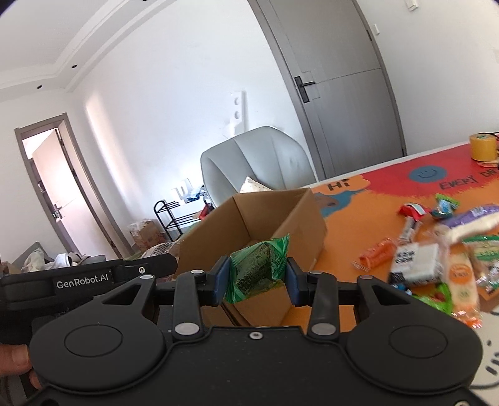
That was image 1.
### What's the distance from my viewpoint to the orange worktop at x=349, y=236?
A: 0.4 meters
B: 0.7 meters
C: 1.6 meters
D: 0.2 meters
A

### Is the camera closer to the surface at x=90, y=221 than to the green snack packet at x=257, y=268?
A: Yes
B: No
B

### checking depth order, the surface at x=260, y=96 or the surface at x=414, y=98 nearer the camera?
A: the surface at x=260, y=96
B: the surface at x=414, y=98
B

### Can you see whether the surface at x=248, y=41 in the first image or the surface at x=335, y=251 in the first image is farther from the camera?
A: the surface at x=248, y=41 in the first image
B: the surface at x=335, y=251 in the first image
A

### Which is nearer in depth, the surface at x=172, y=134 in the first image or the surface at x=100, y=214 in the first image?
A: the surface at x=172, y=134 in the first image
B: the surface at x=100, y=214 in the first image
A

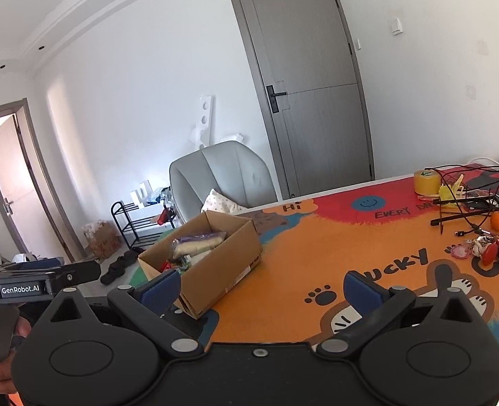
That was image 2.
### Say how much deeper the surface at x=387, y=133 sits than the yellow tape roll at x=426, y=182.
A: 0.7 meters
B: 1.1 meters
B

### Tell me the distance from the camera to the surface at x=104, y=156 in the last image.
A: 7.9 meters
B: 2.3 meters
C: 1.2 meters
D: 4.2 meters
B

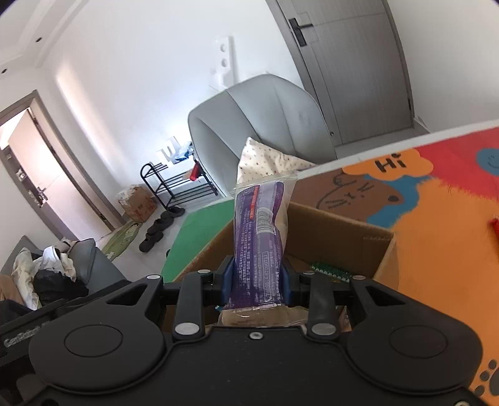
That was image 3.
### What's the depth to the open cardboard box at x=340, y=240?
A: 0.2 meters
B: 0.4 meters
A

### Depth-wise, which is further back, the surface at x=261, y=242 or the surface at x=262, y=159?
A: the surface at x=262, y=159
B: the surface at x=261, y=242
A

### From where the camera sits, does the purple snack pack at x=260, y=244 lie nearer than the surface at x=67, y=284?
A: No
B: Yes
B

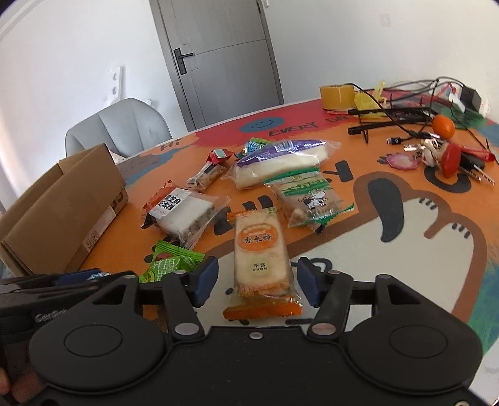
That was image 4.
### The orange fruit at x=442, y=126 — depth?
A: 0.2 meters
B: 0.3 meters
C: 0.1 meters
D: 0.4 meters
B

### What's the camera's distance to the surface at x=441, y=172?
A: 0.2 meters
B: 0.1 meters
A

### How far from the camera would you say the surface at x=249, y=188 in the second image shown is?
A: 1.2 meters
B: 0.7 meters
A

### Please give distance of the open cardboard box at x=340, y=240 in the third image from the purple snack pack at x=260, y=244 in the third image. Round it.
0.1 meters

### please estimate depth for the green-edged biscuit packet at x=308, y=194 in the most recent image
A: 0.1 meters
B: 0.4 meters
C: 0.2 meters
C

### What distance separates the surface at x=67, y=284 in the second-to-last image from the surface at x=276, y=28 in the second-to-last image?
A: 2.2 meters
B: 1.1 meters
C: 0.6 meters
A

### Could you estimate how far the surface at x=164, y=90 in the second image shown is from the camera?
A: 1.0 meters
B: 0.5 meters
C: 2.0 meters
C

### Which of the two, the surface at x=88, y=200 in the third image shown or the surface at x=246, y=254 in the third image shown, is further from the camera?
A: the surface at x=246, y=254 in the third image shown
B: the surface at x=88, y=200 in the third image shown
B

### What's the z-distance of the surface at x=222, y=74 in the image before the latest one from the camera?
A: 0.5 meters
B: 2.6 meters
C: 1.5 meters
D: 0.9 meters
C

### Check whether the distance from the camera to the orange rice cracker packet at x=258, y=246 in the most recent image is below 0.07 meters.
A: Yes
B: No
B

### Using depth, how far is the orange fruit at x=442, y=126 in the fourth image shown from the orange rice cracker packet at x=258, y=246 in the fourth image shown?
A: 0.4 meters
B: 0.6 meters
A

